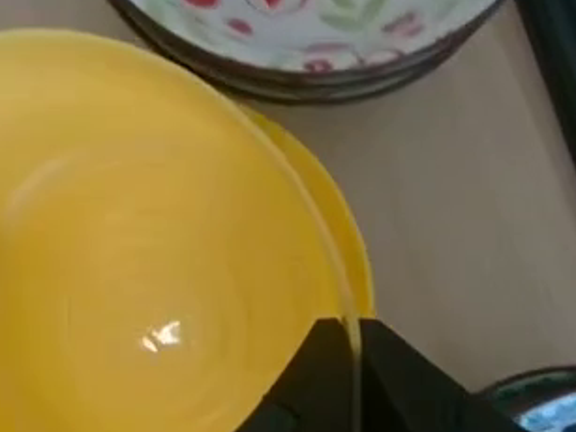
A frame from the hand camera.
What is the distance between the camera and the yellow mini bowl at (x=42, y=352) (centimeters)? roughly 14.0 centimeters
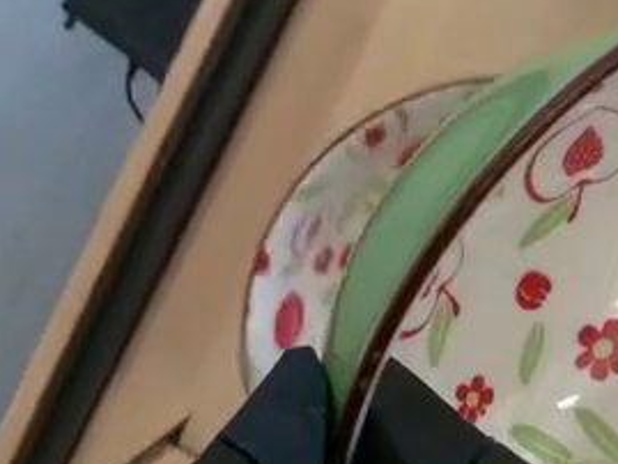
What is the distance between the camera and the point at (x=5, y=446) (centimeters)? roughly 32.1 centimeters
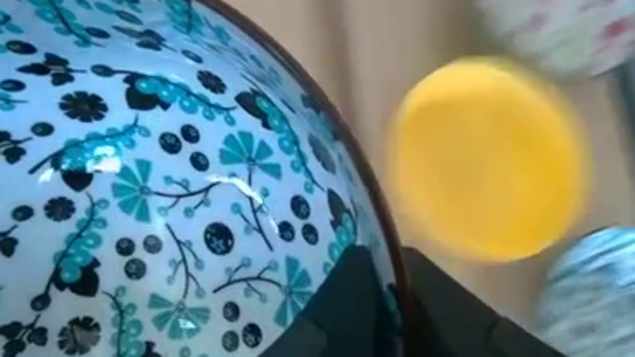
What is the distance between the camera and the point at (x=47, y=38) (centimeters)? roughly 13.6 centimeters
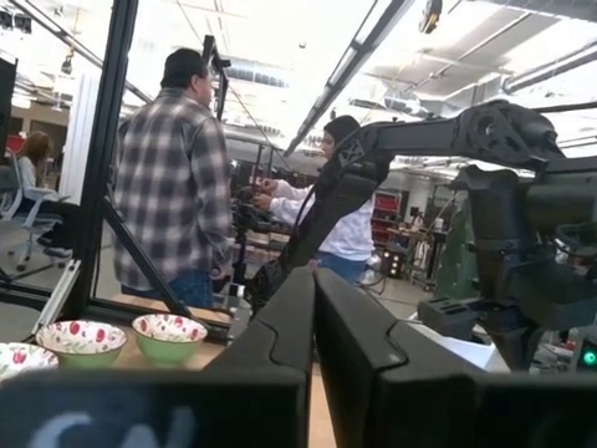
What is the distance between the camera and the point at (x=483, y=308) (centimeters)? roughly 41.9 centimeters
